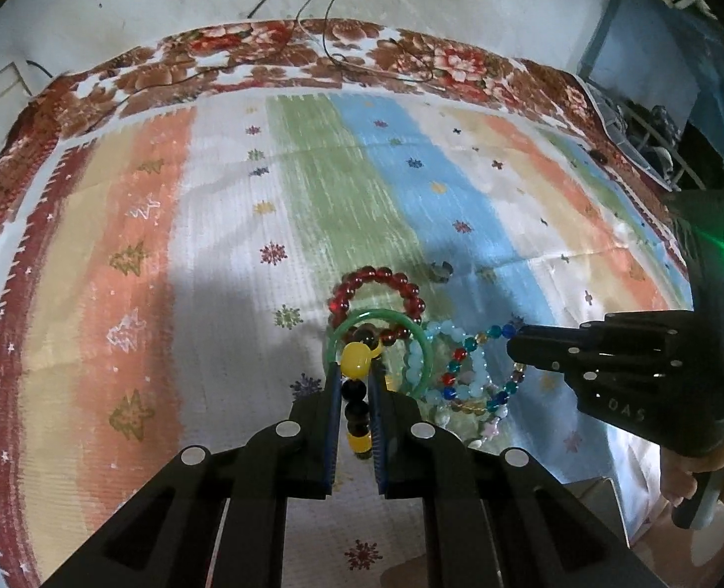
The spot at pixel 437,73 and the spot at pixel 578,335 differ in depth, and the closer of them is the spot at pixel 578,335.
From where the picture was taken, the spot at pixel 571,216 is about 382 mm away.
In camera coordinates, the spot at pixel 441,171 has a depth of 362 mm.
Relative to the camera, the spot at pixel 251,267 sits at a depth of 236 mm.
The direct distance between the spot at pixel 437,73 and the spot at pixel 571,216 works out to 536 mm.
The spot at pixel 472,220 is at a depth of 316 mm.
